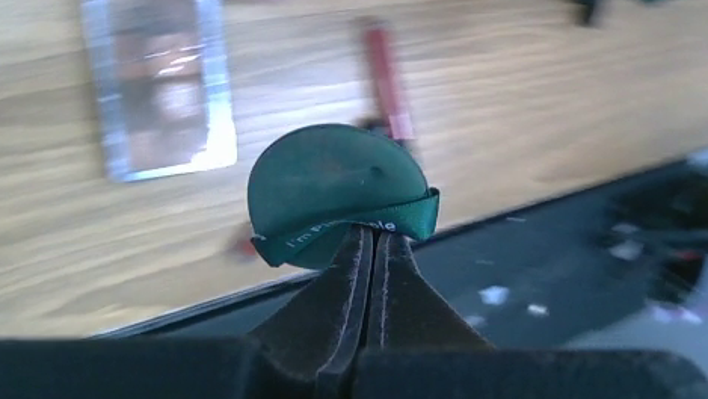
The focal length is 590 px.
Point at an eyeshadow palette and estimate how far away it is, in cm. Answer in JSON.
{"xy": [153, 38], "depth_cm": 25.7}
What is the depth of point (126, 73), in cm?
25.4
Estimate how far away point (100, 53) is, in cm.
24.8
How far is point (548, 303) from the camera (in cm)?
44.6
